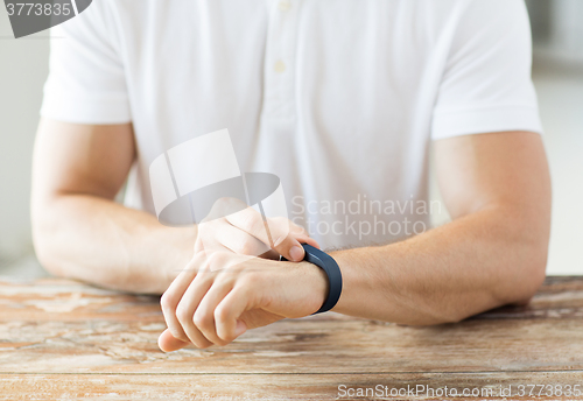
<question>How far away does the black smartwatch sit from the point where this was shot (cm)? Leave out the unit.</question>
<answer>74.3</answer>
